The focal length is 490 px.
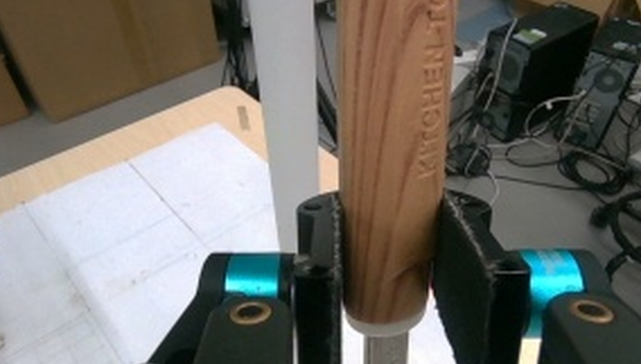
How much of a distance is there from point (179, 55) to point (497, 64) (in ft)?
4.12

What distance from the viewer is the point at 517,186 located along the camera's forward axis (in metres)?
1.57

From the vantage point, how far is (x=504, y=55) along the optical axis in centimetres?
158.6

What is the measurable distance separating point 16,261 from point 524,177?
1.47 metres

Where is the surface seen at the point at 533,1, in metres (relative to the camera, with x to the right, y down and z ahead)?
(1.069, -0.901, 2.469)

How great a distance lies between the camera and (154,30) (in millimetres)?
1951

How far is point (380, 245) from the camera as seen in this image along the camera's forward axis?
97mm

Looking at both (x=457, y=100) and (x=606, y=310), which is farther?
(x=457, y=100)

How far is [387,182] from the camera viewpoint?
0.305ft

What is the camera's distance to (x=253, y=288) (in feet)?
0.26

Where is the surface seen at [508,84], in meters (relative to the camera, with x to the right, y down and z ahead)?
(0.620, -0.317, 1.611)

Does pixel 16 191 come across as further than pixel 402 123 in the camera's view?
Yes

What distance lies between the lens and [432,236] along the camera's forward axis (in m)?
0.10

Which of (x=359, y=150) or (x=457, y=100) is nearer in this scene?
(x=359, y=150)

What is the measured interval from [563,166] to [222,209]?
1.40 meters

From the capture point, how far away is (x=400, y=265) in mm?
98

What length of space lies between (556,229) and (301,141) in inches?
56.99

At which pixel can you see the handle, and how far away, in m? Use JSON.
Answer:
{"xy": [391, 136], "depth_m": 0.091}
